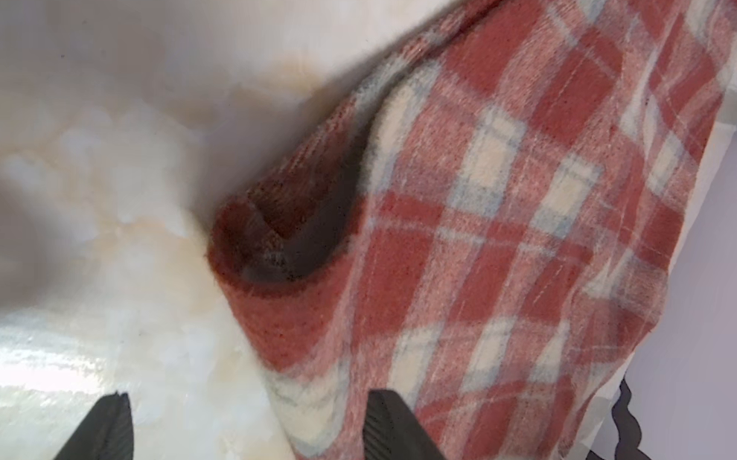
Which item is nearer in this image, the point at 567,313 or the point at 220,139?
the point at 220,139

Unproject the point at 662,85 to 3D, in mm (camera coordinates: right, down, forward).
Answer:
(184, -92, 375)

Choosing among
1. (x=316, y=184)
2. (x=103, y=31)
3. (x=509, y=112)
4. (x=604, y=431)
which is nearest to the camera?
(x=103, y=31)

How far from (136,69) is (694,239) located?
874 millimetres

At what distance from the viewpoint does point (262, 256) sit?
0.133 meters

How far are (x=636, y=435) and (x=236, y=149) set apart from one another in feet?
2.693

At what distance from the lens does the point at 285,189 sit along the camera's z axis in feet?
0.439

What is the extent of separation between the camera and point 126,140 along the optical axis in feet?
0.308

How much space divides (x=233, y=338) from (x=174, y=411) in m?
0.024

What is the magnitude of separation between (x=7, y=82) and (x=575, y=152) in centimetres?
27.1

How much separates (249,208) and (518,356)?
25.4 cm

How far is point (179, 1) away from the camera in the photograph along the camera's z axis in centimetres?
9.1

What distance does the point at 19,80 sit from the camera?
7.3cm

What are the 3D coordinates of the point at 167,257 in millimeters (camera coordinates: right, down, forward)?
(-48, 7, 114)

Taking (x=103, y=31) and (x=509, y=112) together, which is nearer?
(x=103, y=31)

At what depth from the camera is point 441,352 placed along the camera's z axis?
25.2cm

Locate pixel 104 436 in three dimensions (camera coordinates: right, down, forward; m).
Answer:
(-0.043, 0.031, 0.078)

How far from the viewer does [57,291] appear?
0.094m

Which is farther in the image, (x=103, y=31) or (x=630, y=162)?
(x=630, y=162)

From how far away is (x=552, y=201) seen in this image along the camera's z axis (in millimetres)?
287

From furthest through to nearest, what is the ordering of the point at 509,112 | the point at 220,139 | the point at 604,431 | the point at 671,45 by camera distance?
1. the point at 604,431
2. the point at 671,45
3. the point at 509,112
4. the point at 220,139

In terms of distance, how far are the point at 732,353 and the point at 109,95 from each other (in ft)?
2.845

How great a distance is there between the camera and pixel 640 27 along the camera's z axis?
294 mm
